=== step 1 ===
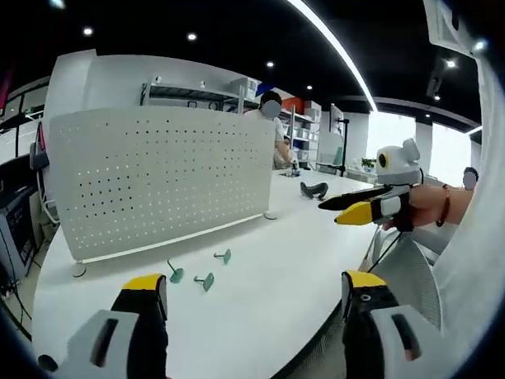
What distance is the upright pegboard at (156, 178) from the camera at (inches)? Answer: Approx. 15.3 inches
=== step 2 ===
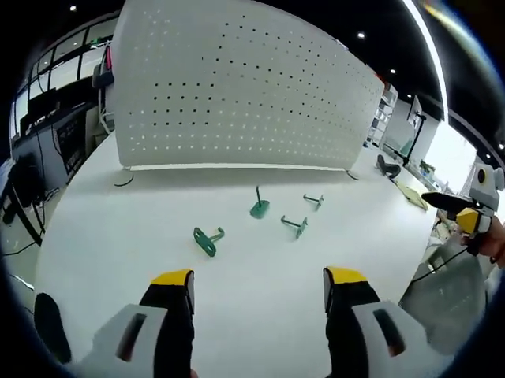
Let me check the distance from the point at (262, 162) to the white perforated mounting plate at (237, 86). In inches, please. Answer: Approx. 7.7 inches
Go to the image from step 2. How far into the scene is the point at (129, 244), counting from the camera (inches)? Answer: Approx. 6.7 inches
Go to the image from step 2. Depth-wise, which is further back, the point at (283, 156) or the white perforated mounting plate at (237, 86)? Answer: The point at (283, 156)
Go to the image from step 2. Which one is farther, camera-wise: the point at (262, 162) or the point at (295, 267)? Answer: The point at (262, 162)
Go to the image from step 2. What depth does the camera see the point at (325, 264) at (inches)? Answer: Approx. 8.8 inches
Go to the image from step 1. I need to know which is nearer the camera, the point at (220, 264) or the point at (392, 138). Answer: The point at (220, 264)
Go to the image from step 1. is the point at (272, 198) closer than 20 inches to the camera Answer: No
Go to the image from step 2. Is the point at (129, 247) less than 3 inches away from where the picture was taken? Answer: No
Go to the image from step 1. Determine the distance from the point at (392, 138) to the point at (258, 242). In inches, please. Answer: Approx. 222.7 inches
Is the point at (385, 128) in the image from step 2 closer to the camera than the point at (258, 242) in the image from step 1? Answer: No
